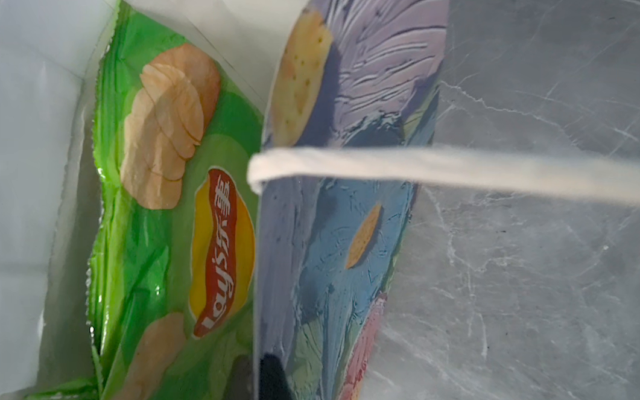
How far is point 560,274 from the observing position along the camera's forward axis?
324mm

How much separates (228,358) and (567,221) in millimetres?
270

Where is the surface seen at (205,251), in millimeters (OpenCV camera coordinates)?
(-43, 17, 149)

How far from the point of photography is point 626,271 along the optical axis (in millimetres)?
320

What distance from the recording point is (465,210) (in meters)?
0.335

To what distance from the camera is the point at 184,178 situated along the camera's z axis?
0.141 m

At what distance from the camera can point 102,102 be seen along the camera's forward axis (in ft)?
0.401

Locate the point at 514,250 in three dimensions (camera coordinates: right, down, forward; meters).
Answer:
(0.137, 0.031, 0.328)

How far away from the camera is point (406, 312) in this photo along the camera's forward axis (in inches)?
13.06

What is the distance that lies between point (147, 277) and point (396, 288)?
236 millimetres

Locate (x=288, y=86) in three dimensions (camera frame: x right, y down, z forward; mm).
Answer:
(-6, -20, 74)

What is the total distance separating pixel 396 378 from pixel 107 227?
0.854ft

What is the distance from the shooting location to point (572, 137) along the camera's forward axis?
333 millimetres

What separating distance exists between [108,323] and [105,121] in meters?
0.059

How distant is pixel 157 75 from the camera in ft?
0.417

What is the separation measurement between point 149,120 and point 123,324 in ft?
0.199

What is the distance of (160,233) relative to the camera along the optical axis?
134mm

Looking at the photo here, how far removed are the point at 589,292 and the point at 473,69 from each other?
0.169m
